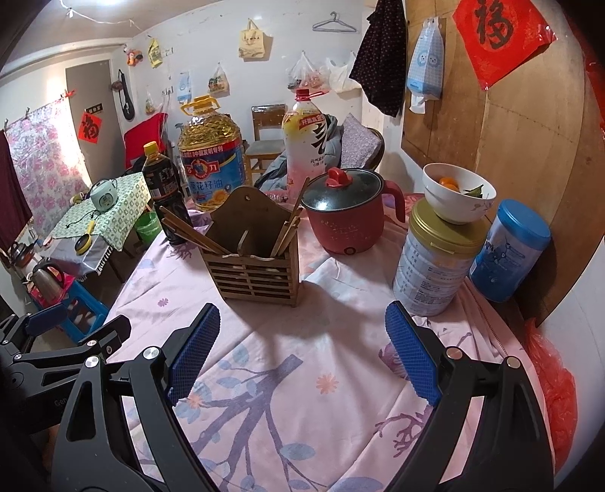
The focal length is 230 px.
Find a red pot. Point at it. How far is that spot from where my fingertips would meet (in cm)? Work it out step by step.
Where the fingertips would meet: pixel (305, 306), depth ≈ 12.9 cm
Red pot: pixel (348, 211), depth ≈ 39.1 cm
Ahead = object depth − fingertip depth = 39.1 − 12.9 = 26.2 cm
Right of the fingertips ≈ 7.6 cm
Down from the fingertips ≈ -8.8 cm
Total distance = √(ahead² + right² + down²) = √(26.2² + 7.6² + (-8.8)²) = 28.7 cm
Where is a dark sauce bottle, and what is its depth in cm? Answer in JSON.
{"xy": [164, 197], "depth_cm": 46.7}
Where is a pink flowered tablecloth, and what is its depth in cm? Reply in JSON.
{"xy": [302, 378], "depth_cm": 29.9}
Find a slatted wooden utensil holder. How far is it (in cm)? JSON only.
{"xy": [254, 260], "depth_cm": 33.3}
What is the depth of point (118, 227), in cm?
127.9
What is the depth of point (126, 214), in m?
1.357
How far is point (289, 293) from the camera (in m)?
0.373
